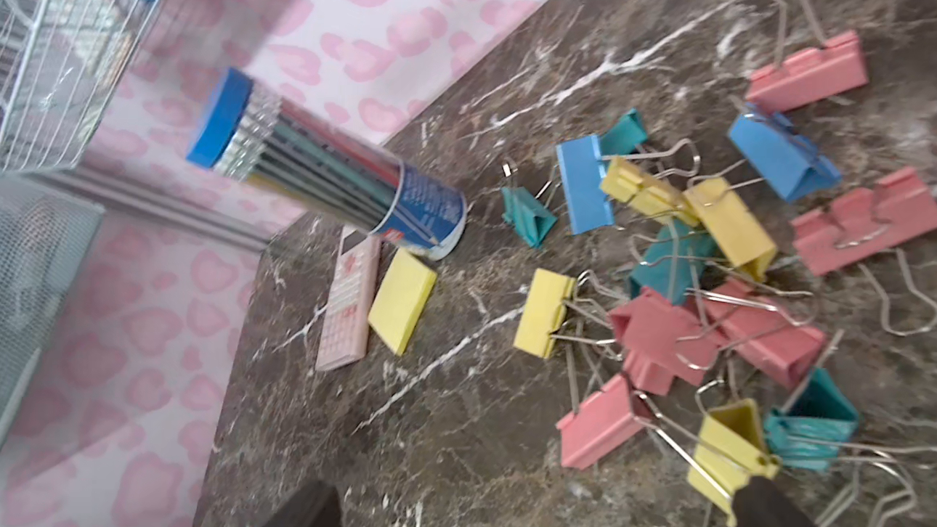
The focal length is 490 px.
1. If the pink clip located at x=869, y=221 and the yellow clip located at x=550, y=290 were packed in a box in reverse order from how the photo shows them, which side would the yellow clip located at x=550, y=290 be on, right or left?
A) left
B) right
B)
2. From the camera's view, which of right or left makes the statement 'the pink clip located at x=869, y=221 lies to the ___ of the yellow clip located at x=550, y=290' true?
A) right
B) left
A)
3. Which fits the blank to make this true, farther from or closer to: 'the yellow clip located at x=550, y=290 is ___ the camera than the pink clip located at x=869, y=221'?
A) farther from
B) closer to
A)
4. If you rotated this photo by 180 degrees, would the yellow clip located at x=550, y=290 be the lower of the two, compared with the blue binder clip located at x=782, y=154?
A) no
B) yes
A)
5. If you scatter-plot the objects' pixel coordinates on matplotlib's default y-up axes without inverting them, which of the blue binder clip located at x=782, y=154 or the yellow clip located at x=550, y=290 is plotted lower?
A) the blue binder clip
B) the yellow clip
A)
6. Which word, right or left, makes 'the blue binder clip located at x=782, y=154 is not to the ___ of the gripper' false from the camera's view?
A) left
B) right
B)
